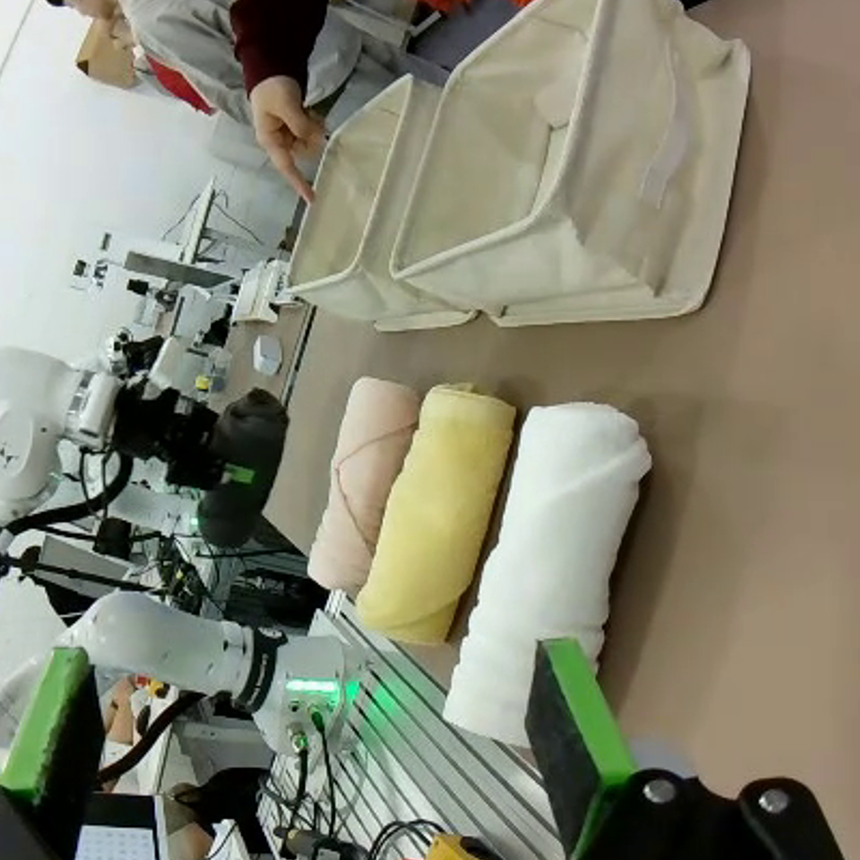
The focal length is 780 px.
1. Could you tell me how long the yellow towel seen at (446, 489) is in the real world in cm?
20.7
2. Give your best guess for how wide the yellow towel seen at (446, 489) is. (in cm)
8.3
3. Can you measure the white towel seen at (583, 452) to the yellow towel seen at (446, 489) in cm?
18.3
